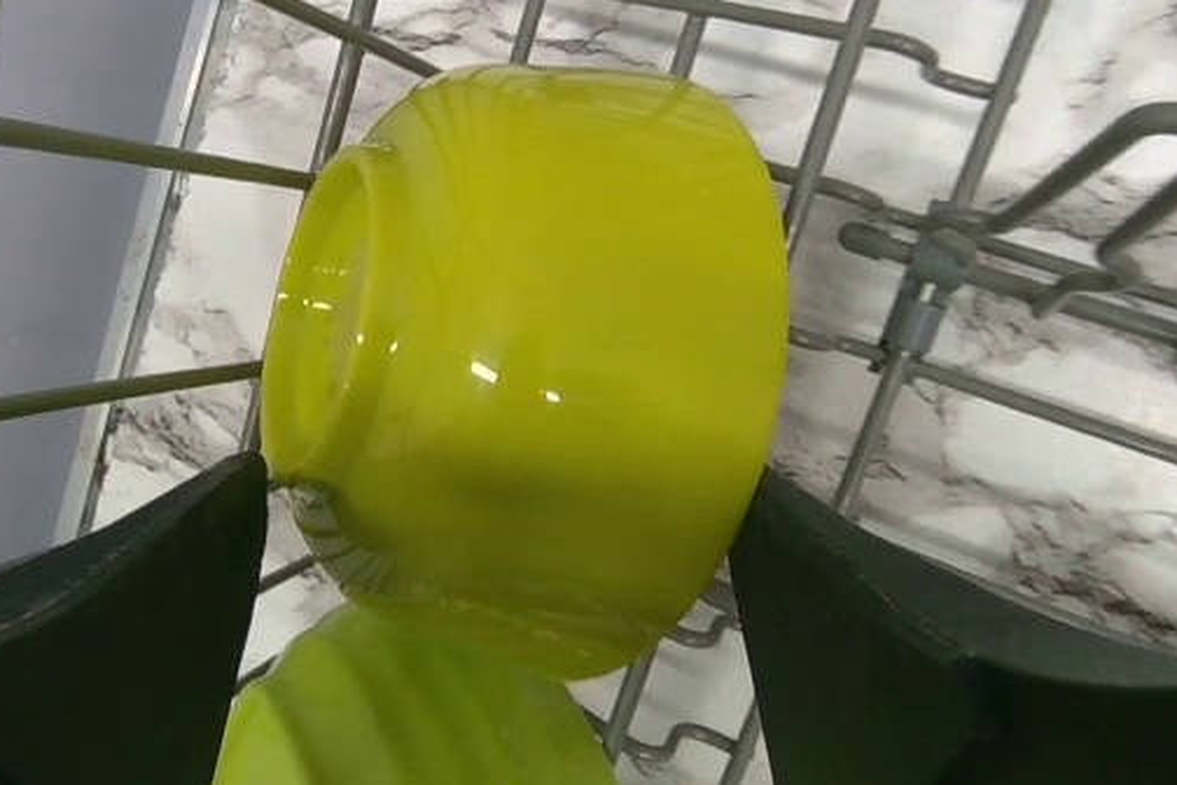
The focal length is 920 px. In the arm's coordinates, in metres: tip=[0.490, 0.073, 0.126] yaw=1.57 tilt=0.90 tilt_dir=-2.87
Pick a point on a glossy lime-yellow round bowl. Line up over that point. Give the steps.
Glossy lime-yellow round bowl: at (528, 351)
Going straight down, the gripper lands at: (494, 477)
Offset right in the image ≈ 0.015 m
Offset up in the image ≈ 0.021 m
Image right, in the arm's axes = (cos(yaw), sin(yaw)) = (cos(1.57), sin(1.57)) = (0.001, 1.000)
Image up, in the arm's axes = (-sin(yaw), cos(yaw)) = (-1.000, 0.001)
Move = offset right · image right + offset up · image up = 0.015 · (0.001, 1.000) + 0.021 · (-1.000, 0.001) = (-0.021, 0.015) m
Goal = tip + move = (0.490, 0.073) + (-0.021, 0.015) = (0.469, 0.088) m
Distance to move = √((-0.021)² + 0.015²) = 0.026 m
Lined up before moving (within 0.02 m)? 0.026 ≥ 0.02, so no
